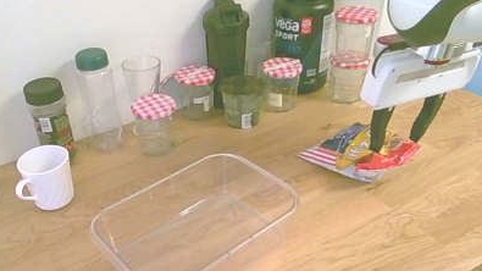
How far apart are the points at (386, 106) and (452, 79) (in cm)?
11.7
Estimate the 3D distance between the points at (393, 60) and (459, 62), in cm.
13.8
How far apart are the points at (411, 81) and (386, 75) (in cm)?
5.8
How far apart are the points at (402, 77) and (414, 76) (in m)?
0.024
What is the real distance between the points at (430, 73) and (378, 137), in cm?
11.7
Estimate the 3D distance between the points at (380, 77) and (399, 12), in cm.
13.4
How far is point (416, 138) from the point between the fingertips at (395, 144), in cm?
4.0
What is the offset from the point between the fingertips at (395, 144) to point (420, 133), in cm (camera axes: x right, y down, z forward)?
3.9, -1.8, -0.2
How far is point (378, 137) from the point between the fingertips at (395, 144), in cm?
6.3
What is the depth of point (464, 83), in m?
0.760
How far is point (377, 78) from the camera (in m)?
0.681
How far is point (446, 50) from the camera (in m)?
0.660
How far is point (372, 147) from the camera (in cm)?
79.2
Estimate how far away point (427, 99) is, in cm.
77.8
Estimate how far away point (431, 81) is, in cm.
72.1
